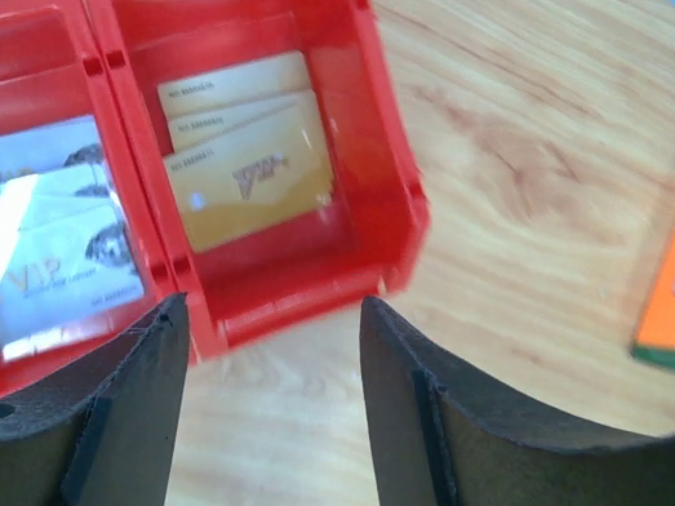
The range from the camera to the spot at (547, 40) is 14.7 inches.
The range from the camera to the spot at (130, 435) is 3.4 inches.
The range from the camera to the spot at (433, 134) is 13.8 inches.
